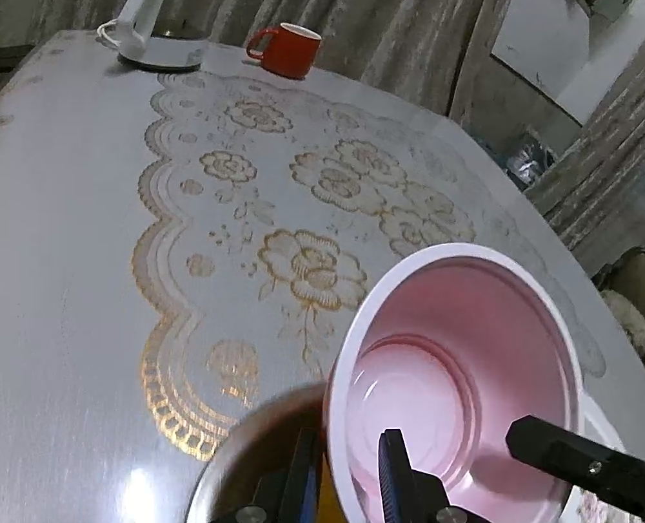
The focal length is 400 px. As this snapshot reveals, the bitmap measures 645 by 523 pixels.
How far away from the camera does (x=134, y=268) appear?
0.240 metres

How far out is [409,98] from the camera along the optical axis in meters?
1.760

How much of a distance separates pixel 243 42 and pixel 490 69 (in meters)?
1.527

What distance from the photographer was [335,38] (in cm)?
169.0

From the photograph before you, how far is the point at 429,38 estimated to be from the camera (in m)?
1.608

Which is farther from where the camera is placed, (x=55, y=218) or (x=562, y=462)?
(x=55, y=218)

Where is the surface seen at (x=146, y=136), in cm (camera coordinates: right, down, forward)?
(-17.4, -13.1, 35.5)

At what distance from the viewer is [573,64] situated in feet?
7.348

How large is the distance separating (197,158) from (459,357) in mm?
302

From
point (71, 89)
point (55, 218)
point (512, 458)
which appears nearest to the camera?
point (512, 458)

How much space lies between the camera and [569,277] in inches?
23.03

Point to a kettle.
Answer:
(164,15)

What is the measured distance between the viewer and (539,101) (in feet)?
7.952

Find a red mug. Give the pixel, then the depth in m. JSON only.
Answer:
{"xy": [287, 50], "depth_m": 0.610}

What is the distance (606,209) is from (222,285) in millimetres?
2589

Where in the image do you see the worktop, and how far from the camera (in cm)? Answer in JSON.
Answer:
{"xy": [29, 304], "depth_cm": 18.8}

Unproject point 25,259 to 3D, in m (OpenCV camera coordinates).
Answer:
(-0.194, -0.012, 0.207)

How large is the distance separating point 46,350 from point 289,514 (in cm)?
17.9

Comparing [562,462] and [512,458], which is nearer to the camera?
[562,462]

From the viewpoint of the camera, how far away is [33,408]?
15.1 centimetres
